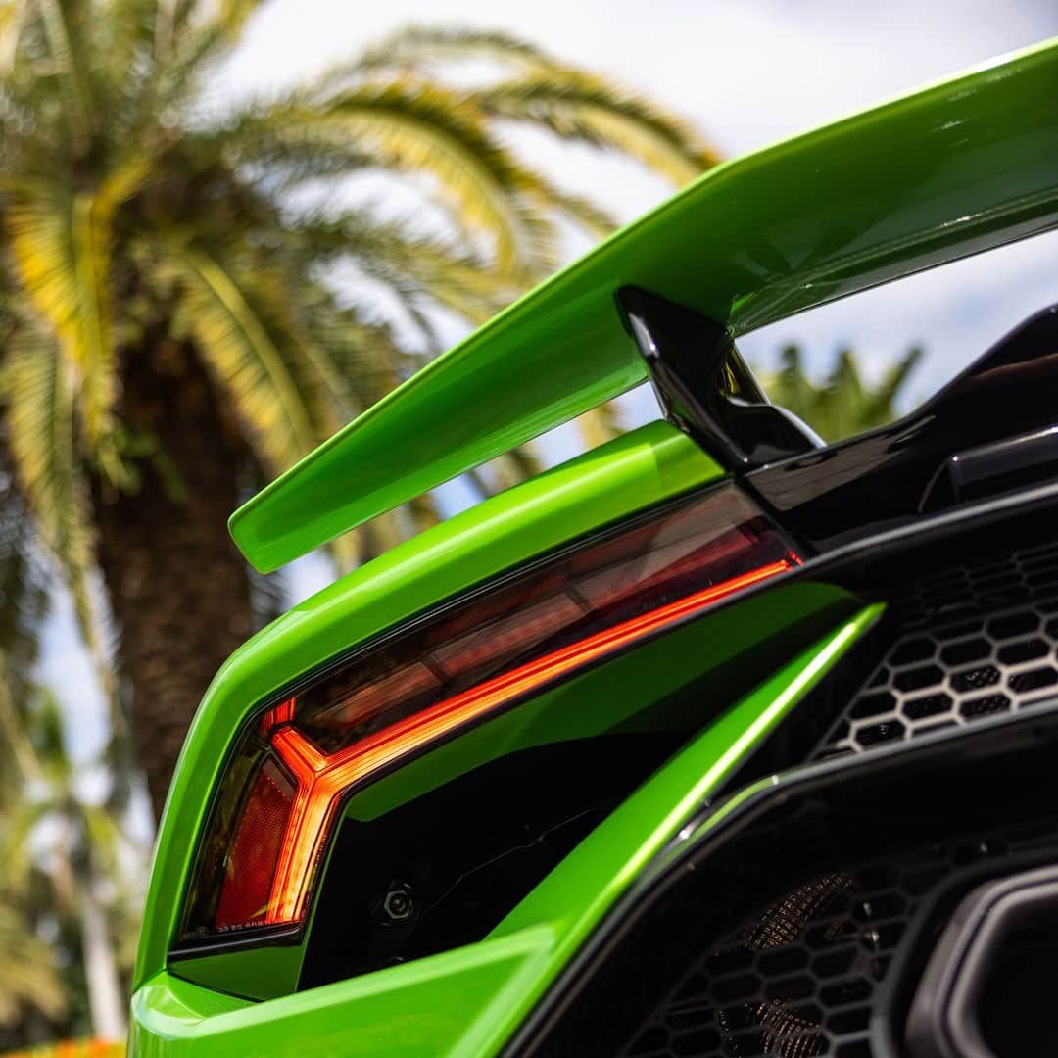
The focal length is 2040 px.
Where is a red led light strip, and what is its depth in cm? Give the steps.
Pixel: (431, 727)
Edges: (287, 824), (794, 557)
Size in pixels = √((794 - 287)² + (824 - 557)²) = 573 px
Real size ≈ 41.1 cm
Distance from the camera = focal length · real size / size in pixels = 2040 · 41.1 / 573 = 146.3 cm
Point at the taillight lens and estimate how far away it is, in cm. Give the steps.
Pixel: (452, 693)
Edges: (185, 913), (744, 499)
Size in pixels = √((744 - 185)² + (913 - 499)²) = 696 px
Real size ≈ 48.9 cm
Distance from the camera = focal length · real size / size in pixels = 2040 · 48.9 / 696 = 143.3 cm
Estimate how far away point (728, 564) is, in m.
1.355
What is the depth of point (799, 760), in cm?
127.4
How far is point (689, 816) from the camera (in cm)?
126.1
